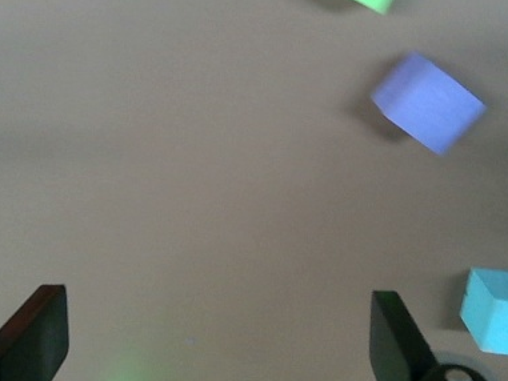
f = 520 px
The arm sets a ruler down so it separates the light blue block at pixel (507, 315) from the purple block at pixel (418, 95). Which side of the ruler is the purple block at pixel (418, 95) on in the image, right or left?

left

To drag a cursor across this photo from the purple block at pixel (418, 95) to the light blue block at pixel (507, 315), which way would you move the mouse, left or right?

right

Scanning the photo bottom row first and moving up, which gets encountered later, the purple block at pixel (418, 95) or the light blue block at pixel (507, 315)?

the purple block

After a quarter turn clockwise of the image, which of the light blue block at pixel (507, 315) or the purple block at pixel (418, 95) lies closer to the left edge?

the light blue block

